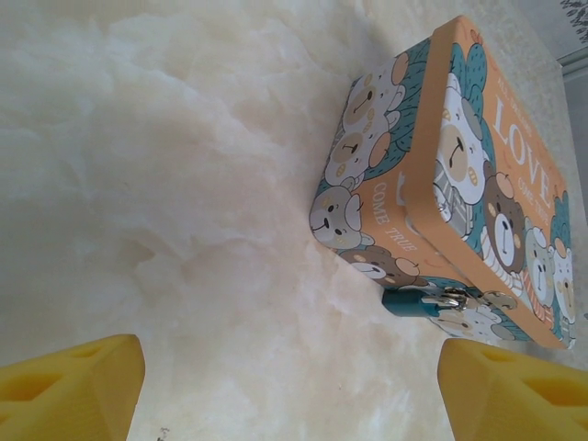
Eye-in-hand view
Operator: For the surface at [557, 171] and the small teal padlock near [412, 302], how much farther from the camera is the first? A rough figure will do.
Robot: Roughly 50 millimeters.
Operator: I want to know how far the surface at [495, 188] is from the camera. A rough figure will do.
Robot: Roughly 177 millimeters.
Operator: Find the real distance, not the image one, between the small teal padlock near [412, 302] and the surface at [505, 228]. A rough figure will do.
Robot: Roughly 64 millimeters.
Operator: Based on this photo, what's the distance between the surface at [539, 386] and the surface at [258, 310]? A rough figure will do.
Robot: Roughly 112 millimeters.
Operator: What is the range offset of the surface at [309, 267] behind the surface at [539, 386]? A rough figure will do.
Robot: Roughly 116 millimeters.
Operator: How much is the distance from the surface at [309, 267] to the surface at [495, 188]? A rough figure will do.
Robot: Roughly 100 millimeters.
